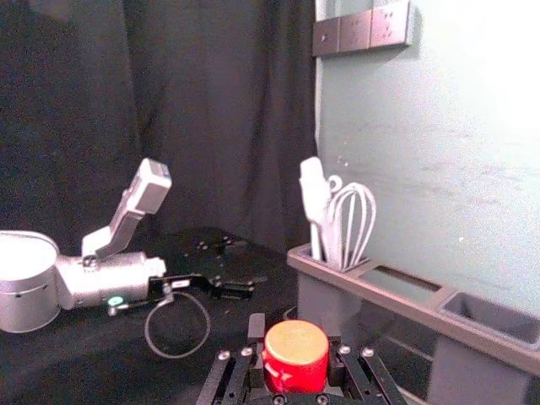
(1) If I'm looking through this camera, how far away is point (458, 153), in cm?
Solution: 74.0
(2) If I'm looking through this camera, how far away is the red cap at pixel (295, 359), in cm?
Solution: 12.8
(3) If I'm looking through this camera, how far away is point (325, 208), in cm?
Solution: 34.3
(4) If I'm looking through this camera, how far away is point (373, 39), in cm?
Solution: 78.5
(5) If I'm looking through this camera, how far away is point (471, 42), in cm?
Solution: 68.4
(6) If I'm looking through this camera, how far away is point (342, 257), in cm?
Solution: 34.9
